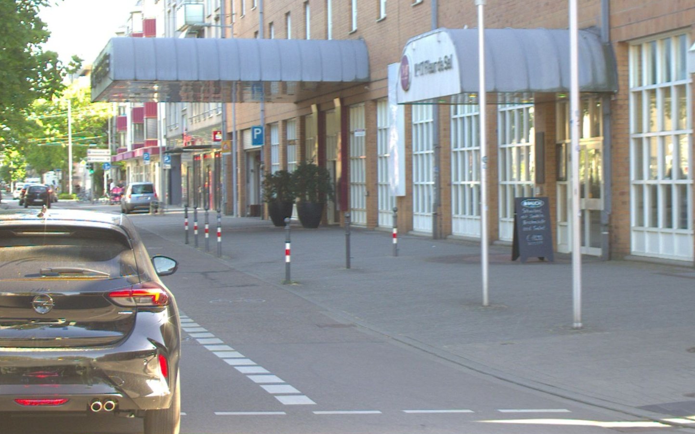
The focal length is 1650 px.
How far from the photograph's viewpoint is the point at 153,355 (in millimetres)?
9327

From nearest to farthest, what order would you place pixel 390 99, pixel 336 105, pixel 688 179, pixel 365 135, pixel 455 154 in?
1. pixel 688 179
2. pixel 455 154
3. pixel 390 99
4. pixel 365 135
5. pixel 336 105

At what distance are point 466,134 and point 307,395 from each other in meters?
27.7

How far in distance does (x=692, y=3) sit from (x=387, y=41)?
22032 millimetres

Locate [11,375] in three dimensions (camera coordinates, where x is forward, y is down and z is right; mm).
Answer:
(9142, 878, -1870)

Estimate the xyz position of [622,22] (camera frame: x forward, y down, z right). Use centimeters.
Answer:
(2882, -336, 478)

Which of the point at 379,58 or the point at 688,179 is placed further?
the point at 379,58

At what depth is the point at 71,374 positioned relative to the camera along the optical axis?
9128 millimetres

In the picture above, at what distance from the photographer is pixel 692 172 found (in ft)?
87.7

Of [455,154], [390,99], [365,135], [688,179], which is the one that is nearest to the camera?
[688,179]

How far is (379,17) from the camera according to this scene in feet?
159

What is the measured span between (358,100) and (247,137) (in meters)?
27.3

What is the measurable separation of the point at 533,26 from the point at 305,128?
29.3 metres

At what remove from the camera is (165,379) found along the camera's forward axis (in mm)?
9403

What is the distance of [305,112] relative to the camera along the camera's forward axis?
61300 mm

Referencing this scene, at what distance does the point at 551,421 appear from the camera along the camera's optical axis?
459 inches

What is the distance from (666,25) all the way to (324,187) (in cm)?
2508

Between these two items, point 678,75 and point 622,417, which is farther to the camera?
point 678,75

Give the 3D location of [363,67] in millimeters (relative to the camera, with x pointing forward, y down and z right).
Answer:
(47637, -4291, 469)

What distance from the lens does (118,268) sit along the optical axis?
9481 millimetres

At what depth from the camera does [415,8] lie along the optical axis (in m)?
43.9

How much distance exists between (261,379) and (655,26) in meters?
15.8

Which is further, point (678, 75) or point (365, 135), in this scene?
point (365, 135)
